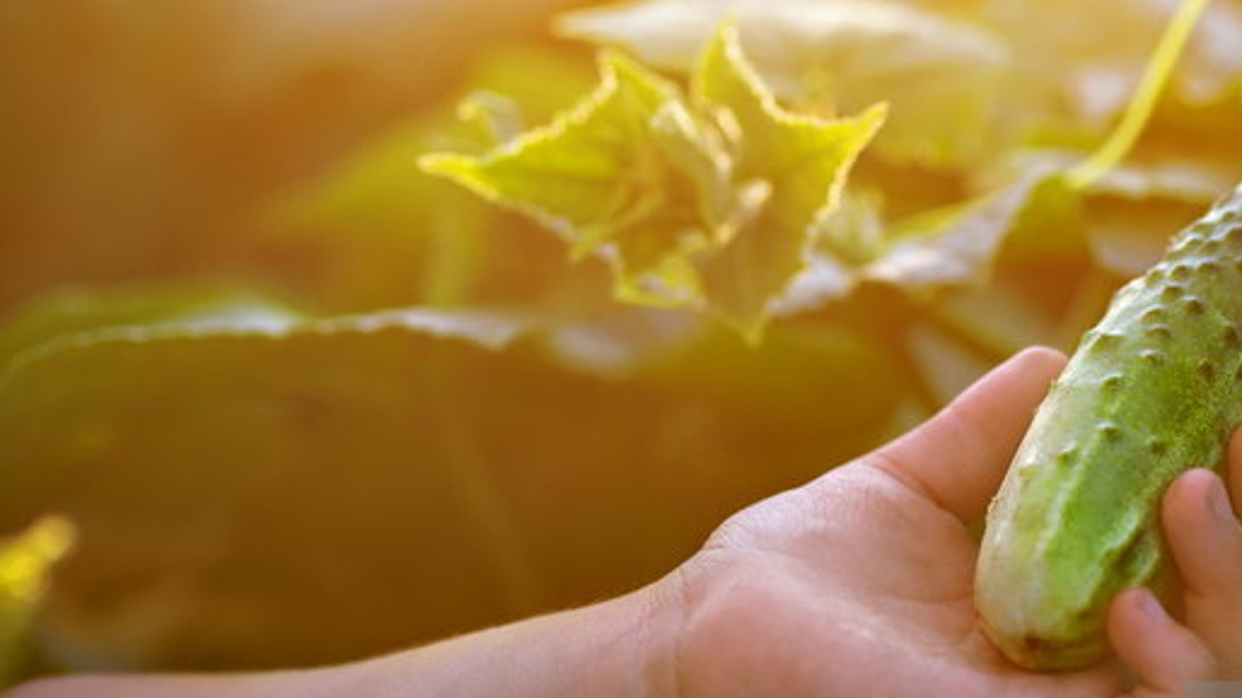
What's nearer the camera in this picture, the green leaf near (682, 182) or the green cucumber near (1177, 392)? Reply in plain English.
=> Pretty sure it's the green cucumber.
